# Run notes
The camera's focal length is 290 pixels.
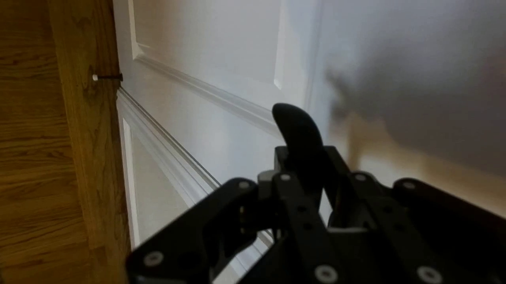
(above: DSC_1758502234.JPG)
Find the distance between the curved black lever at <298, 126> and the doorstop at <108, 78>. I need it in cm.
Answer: 100.0 cm
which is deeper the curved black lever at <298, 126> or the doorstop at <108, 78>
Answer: the doorstop
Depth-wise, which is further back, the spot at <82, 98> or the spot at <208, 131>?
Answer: the spot at <82, 98>
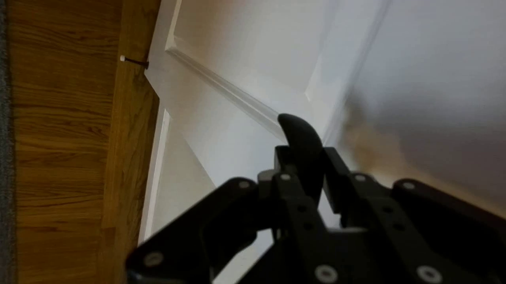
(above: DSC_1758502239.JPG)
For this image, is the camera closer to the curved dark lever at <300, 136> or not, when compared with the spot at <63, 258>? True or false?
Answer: true
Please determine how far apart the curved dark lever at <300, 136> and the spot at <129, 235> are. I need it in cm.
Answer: 133.6 cm
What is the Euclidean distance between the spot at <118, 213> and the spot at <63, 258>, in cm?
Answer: 27.6 cm
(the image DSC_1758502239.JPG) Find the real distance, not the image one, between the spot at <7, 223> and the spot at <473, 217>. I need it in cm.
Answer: 135.6 cm
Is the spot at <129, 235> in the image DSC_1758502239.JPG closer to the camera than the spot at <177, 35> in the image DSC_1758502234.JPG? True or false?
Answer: false
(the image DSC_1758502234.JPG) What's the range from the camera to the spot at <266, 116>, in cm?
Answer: 28.3 cm
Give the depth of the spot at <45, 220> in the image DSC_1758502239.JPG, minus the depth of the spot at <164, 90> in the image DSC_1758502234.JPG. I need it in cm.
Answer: 51.6 cm
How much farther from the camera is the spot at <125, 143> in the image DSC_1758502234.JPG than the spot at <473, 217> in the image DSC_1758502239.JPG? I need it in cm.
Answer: 95.2 cm
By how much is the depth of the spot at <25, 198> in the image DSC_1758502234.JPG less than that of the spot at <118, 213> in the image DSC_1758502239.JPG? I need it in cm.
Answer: 24.4 cm
